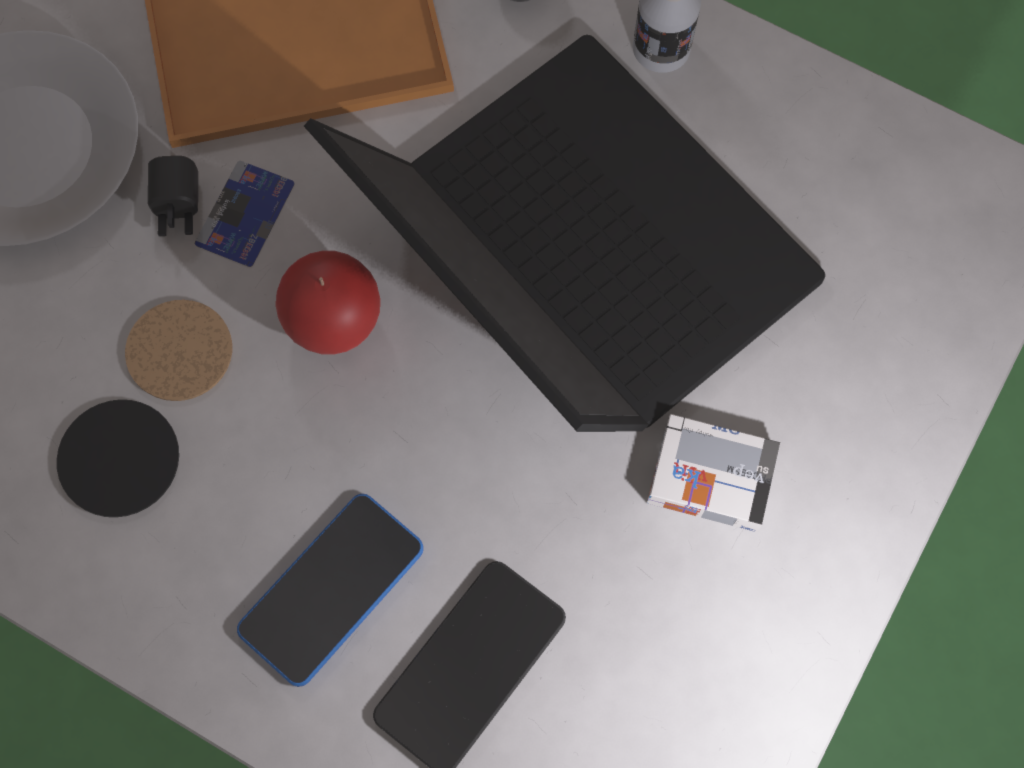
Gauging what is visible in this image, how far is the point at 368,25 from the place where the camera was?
1267 mm

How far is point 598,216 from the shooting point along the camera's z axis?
47.15 inches

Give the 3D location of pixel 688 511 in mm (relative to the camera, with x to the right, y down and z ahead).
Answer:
(138, 100, 1121)

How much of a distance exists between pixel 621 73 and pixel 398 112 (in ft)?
0.643

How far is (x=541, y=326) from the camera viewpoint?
43.54 inches

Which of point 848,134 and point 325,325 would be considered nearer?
point 325,325

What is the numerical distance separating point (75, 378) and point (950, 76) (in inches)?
55.94

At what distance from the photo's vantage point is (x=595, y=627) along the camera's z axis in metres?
1.101

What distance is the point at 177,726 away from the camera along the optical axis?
1.785 meters

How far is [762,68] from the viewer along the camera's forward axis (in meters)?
1.258

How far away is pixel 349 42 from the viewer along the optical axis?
1.261m

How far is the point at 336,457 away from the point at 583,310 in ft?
0.763

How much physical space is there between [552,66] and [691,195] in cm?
16.9

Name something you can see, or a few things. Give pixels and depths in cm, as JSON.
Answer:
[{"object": "phone", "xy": [469, 667], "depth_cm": 108.3}, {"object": "box", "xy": [714, 473], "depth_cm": 111.2}]

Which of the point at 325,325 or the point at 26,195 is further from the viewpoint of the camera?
the point at 26,195

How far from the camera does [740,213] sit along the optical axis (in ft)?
3.937

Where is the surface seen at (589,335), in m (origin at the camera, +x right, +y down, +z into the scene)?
(0.063, -0.039, 1.164)

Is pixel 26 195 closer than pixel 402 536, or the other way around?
pixel 402 536
